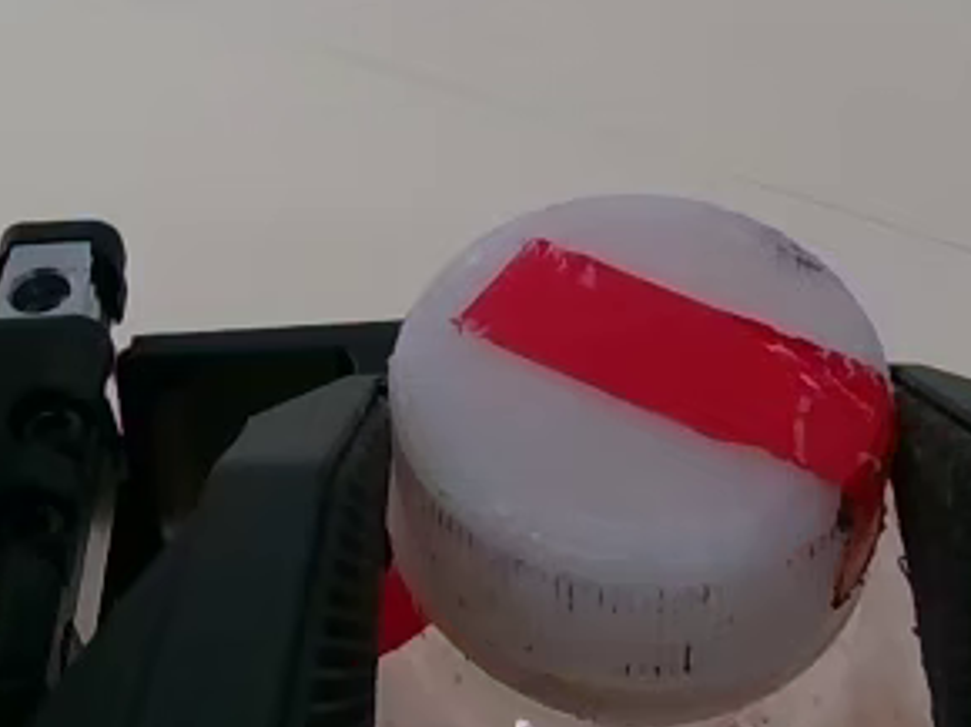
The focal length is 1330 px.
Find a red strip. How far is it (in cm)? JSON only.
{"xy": [701, 366], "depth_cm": 9.7}
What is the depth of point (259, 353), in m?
0.132
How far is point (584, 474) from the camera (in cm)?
9.3
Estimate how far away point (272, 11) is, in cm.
39.1
